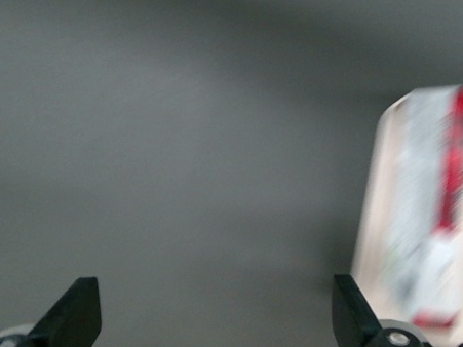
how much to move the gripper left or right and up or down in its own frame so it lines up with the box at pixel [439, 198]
right 19.2 centimetres, down 2.2 centimetres
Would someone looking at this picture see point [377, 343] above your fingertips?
no
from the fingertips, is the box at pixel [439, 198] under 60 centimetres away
yes
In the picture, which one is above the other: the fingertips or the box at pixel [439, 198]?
the box at pixel [439, 198]
